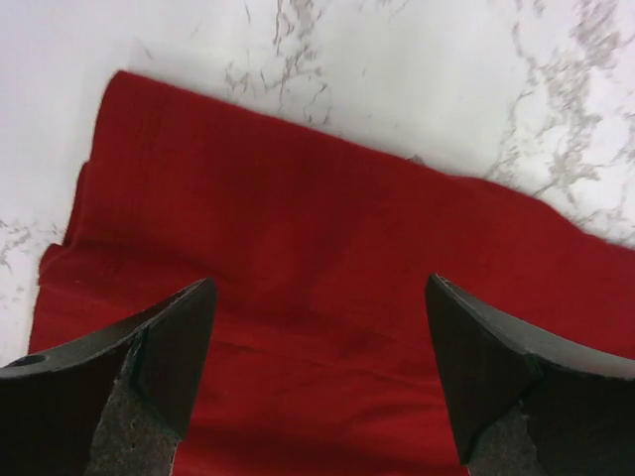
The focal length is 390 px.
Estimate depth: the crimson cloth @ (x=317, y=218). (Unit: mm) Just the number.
205
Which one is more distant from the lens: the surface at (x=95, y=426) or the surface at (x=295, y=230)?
surface at (x=295, y=230)
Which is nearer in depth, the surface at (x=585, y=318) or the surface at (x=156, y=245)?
surface at (x=156, y=245)
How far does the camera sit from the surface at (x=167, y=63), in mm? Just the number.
180
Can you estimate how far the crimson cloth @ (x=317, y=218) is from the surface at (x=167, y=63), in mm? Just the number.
103
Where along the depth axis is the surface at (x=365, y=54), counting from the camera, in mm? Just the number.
192
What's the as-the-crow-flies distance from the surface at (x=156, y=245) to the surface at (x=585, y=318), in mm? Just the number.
262
